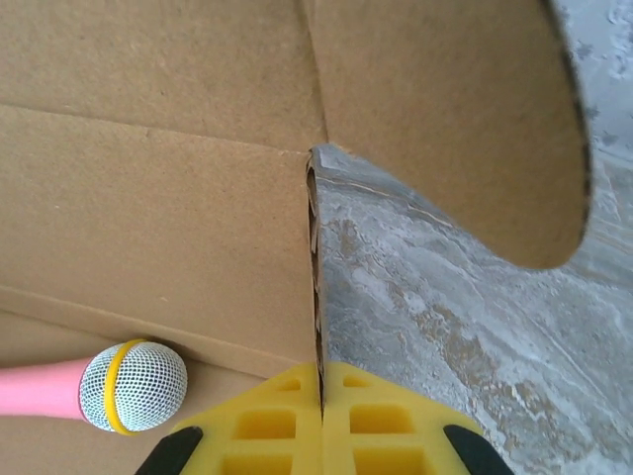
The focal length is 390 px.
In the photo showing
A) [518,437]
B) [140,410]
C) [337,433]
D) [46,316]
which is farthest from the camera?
[46,316]

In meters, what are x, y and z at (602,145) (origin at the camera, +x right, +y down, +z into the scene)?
(0.243, -0.078, 0.325)

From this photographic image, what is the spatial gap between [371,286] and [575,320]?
0.139 meters

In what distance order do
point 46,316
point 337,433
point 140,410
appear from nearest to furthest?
1. point 337,433
2. point 140,410
3. point 46,316

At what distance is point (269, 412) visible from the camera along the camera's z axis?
7.2 cm

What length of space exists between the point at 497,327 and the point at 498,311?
11 millimetres

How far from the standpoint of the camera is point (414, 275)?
28.0 cm

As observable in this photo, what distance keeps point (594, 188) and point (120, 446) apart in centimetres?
38.6

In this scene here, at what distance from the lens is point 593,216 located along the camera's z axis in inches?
11.60

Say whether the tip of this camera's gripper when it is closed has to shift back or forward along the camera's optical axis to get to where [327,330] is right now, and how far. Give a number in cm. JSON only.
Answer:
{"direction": "forward", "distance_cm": 17.1}

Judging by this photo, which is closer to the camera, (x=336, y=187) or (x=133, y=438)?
(x=133, y=438)

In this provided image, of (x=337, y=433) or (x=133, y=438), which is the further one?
(x=133, y=438)

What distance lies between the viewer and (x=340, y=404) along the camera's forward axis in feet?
0.234

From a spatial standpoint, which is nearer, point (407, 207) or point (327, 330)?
point (327, 330)

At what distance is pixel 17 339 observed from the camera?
0.266 meters

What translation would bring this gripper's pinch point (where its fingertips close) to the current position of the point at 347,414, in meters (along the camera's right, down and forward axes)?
(0.004, -0.004, -0.024)

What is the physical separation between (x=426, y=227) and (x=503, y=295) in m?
0.073

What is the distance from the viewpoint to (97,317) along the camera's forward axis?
9.12 inches

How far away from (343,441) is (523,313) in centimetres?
24.6

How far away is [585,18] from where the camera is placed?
0.889 feet

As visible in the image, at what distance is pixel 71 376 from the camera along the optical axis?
0.216 meters

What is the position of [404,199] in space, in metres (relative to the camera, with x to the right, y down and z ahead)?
(0.069, -0.031, 0.309)

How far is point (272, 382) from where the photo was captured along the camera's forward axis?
0.082m

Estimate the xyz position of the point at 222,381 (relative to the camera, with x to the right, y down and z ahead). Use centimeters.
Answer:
(-6.2, 9.2, 24.8)

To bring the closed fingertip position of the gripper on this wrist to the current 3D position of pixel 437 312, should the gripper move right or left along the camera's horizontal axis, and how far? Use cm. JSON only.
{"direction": "right", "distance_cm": 8.2}

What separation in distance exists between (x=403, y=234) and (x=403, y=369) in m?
0.100

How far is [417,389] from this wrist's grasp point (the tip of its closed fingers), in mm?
175
